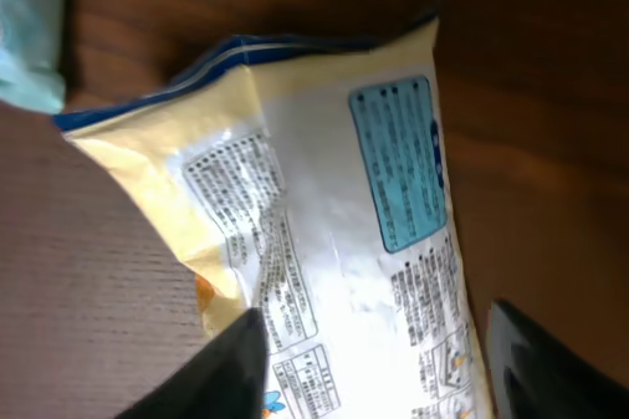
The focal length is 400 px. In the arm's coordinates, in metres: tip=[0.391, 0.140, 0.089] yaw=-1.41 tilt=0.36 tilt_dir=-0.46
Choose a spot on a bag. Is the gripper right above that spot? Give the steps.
Bag: pixel (274, 162)
Spot straight below the gripper: (337, 271)
Gap right in the picture ≈ -0.021 m
Gap up in the picture ≈ 0.039 m
Picture right, in the arm's axes = (cos(yaw), sin(yaw)) = (cos(-1.41), sin(-1.41)) = (0.160, -0.987)
Picture up, in the arm's axes = (-sin(yaw), cos(yaw)) = (0.987, 0.160)
Move = gap right · picture right + gap up · picture up = -0.021 · (0.160, -0.987) + 0.039 · (0.987, 0.160) = (0.035, 0.027) m
Goal = tip + move = (0.391, 0.140) + (0.035, 0.027) = (0.426, 0.167) m
Length of the move = √(0.035² + 0.027²) = 0.044 m
Lined up (within 0.02 m)? 0.044 ≥ 0.02, so no
